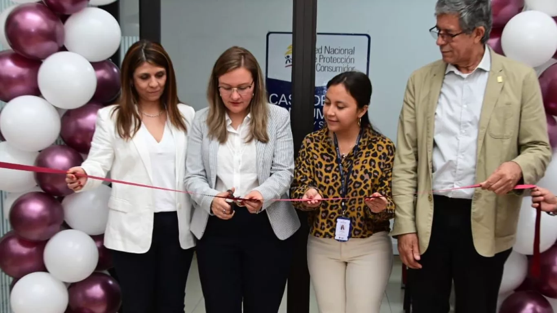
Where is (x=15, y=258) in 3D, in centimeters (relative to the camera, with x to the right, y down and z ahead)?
(-119, 46, 234)

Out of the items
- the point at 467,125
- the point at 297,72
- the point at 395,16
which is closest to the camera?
the point at 467,125

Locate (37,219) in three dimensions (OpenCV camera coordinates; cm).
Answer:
(-107, 28, 228)

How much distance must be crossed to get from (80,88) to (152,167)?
518 millimetres

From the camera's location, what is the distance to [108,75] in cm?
242

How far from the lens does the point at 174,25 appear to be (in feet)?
15.0

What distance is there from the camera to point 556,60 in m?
2.31

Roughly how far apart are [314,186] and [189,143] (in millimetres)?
543

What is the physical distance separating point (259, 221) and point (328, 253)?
1.00ft

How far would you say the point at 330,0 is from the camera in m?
4.46

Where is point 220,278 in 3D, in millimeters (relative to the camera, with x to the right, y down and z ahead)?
(-233, 489, 2064)

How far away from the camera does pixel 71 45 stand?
234cm

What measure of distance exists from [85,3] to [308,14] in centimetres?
104

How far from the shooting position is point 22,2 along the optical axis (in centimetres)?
231

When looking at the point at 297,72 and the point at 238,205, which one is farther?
the point at 297,72

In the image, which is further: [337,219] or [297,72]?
[297,72]

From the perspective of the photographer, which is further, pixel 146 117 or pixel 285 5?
pixel 285 5

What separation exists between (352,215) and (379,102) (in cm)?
271

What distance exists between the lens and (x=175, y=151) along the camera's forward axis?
2.13 meters

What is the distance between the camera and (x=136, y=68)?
6.88 ft

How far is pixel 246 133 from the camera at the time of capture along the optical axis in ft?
6.86

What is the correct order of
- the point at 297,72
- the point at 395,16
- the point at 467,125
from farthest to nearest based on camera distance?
the point at 395,16, the point at 297,72, the point at 467,125

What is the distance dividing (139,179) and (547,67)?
6.02 feet
